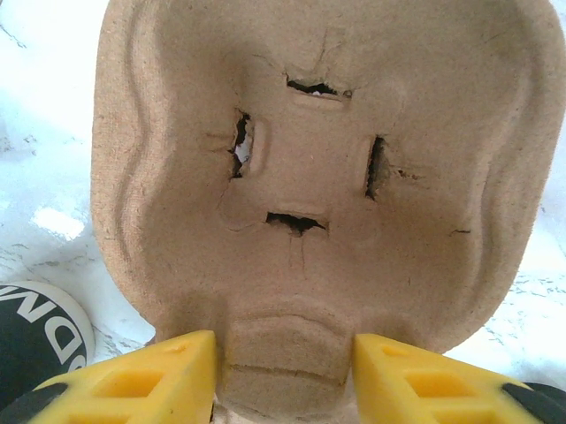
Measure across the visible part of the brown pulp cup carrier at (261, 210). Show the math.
Physical span ≈ 10.3 cm
Opposite edges: (92, 210), (536, 210)
Span in the image = 536 − 92 = 444 px
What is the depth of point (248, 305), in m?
0.086
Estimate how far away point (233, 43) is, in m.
0.092
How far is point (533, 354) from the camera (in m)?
0.177
